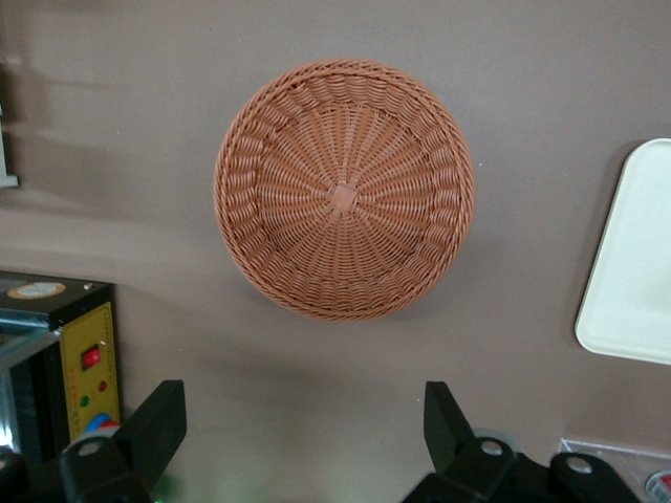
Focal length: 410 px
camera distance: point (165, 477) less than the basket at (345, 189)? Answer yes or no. no
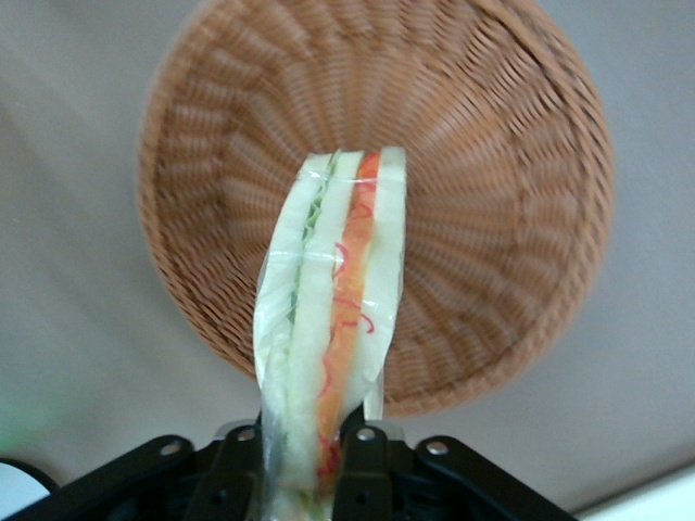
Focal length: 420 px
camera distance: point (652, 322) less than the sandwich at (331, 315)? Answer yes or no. no
